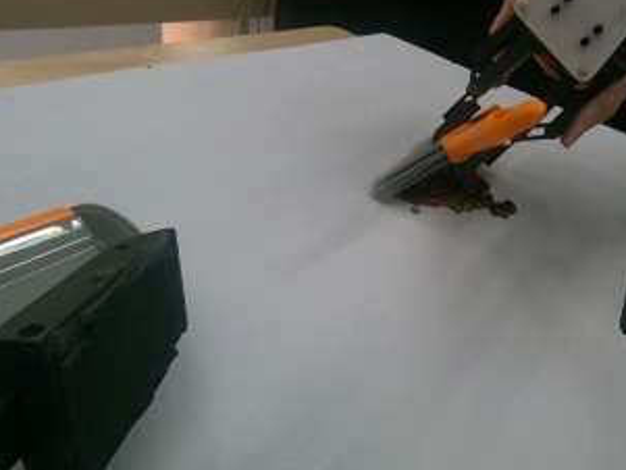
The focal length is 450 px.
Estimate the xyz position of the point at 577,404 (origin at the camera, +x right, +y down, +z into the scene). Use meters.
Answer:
(0.128, 0.082, 0.205)

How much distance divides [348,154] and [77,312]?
1.050ft

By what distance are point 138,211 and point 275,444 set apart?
16.2 centimetres

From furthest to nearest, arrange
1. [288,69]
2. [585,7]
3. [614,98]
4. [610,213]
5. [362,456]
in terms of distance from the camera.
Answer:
[288,69], [610,213], [614,98], [585,7], [362,456]

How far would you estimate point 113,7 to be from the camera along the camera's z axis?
1.50 meters

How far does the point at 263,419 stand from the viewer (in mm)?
182

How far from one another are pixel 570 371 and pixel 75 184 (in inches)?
11.81

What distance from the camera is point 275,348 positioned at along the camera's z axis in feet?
0.69

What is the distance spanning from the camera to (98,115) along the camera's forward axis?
0.36 meters

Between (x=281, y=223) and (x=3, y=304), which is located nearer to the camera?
(x=3, y=304)

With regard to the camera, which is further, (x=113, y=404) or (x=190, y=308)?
(x=190, y=308)

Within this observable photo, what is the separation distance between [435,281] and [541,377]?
0.249 ft

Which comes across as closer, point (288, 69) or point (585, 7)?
point (585, 7)

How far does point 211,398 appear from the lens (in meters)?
0.19

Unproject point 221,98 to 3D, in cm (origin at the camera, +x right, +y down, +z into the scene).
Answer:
(-8.1, -12.2, 41.4)

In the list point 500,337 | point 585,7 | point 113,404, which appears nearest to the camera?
point 113,404

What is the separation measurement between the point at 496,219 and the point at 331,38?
456mm

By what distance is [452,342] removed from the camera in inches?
8.92

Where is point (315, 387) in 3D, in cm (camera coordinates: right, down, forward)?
(0.1, 6.6, 19.6)

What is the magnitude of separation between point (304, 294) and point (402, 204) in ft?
0.39

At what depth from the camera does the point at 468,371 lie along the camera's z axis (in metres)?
0.21

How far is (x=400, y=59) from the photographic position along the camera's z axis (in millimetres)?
612

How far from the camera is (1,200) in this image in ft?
0.86
